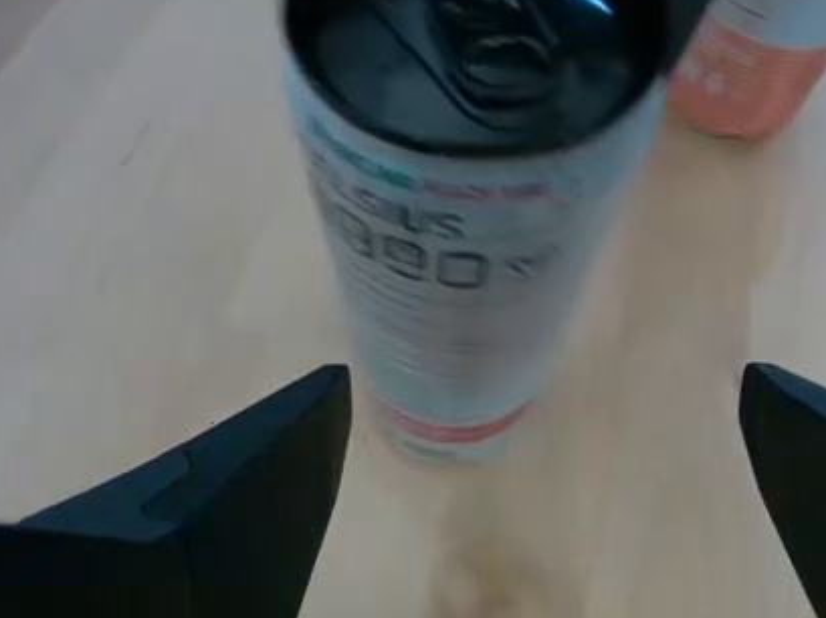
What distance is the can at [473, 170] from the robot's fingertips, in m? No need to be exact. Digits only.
0.04
